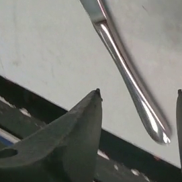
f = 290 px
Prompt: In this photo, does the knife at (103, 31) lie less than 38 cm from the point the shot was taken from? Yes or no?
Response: yes

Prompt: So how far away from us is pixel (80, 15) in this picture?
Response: 18.4 cm

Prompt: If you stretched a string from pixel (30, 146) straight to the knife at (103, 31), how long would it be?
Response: 11.1 cm

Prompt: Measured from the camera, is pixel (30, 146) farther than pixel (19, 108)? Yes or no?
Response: no

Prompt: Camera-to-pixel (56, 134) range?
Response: 9.5 cm

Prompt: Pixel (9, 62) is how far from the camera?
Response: 24.9 cm

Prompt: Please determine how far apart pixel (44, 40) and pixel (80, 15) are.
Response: 4.1 cm

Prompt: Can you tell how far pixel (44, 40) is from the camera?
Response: 21.4 cm

